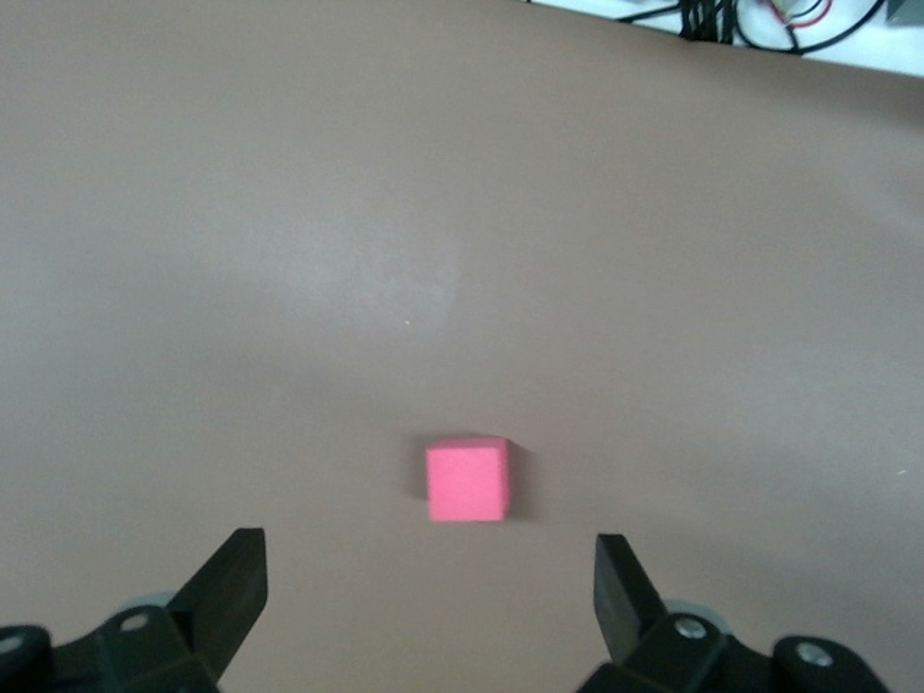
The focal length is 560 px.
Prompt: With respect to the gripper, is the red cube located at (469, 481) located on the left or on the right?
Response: Right

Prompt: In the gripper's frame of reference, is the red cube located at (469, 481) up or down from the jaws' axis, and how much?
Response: 6.7 centimetres down

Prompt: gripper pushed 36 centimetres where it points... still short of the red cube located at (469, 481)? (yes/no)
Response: No

